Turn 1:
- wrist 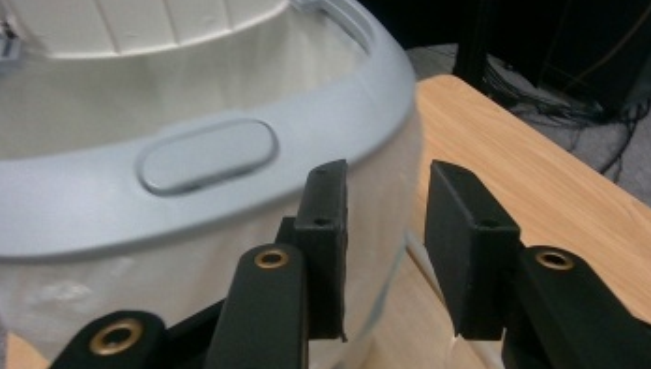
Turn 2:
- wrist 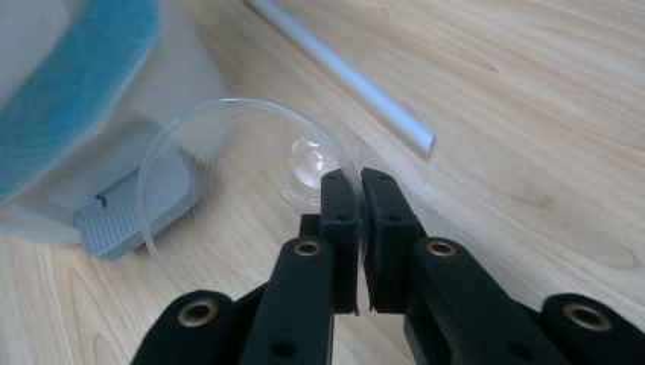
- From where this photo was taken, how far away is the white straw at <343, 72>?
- 0.235m.
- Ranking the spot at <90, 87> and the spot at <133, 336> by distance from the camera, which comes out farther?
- The spot at <133, 336>.
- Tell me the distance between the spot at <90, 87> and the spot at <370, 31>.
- 0.193m.
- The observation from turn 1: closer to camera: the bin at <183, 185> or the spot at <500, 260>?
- The spot at <500, 260>.
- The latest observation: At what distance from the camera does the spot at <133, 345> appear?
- 0.173m.
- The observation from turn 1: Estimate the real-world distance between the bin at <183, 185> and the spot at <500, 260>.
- 0.087m.
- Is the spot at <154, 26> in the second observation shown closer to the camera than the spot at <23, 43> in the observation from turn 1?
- Yes.
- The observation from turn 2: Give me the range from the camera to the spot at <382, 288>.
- 0.081m.
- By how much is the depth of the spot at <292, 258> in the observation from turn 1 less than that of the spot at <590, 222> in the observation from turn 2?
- 0.088m.
